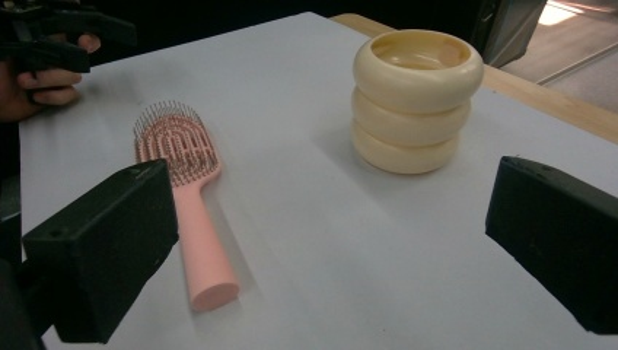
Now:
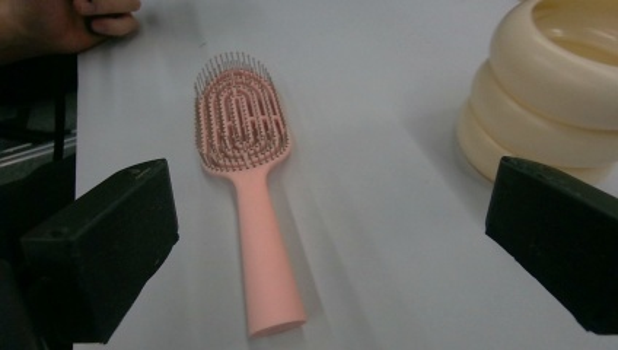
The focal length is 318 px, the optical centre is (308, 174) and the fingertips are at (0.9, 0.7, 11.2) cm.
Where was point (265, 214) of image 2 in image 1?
[200, 214]
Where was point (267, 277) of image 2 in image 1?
[202, 256]
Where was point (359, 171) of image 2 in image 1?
[279, 178]
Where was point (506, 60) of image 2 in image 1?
[362, 80]
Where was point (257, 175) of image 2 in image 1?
[192, 188]
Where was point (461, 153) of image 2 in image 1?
[358, 155]
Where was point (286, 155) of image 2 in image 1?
[217, 173]
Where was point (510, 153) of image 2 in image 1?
[401, 146]
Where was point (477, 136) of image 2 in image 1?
[365, 139]
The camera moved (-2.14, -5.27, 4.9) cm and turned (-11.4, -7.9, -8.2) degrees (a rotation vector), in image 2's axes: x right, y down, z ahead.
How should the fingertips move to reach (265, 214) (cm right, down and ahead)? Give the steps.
Match in image 1: (200, 214)
Lens distortion: small
With the camera's turn undone = (200, 214) rotated by (11.4, 7.9, 8.2) degrees = (247, 138)
Parallax in y = 138 − 214 = -76 px
Pixels from centre = 138 − 174 = -36 px
Depth = (focal length × move down − pixels from centre × move ahead) ÷ parallax = (318 × (-5.27) − (-36) × 4.9) ÷ (-76) = (-1675.86 − (-176.4)) ÷ (-76) = -1499.46 ÷ (-76) = 19.7 cm
Right of the camera = (x − centre x) × depth ÷ focal length = (265 − 308) × 19.7 ÷ 318 = -2.7 cm
Down from the camera = (y − centre y) × depth ÷ focal length = (214 − 174) × 19.7 ÷ 318 = 2.5 cm
From the fingertips = (right, down, depth) − fingertips = (-2.7, 2.5, 19.7) − (0.9, 0.7, 11.2) = (-3.6, 1.8, 8.5) cm
Is that point where the fingertips would close? no
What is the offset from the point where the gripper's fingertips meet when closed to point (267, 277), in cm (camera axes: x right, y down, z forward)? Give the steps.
Match in image 1: (202, 256)
Lens distortion: small
With the camera's turn undone = (202, 256) rotated by (11.4, 7.9, 8.2) degrees = (245, 178)
Parallax in y = 178 − 277 = -99 px
Pixels from centre = 178 − 174 = 4 px
Depth = (focal length × move down − pixels from centre × move ahead) ÷ parallax = (318 × (-5.27) − 4 × 4.9) ÷ (-99) = (-1675.86 − 19.6) ÷ (-99) = -1695.46 ÷ (-99) = 17.1 cm
Right of the camera = (x − centre x) × depth ÷ focal length = (267 − 308) × 17.1 ÷ 318 = -2.2 cm
Down from the camera = (y − centre y) × depth ÷ focal length = (277 − 174) × 17.1 ÷ 318 = 5.5 cm
From the fingertips = (right, down, depth) − fingertips = (-2.2, 5.5, 17.1) − (0.9, 0.7, 11.2) = (-3.1, 4.8, 5.9) cm
Is that point where the fingertips would close? no
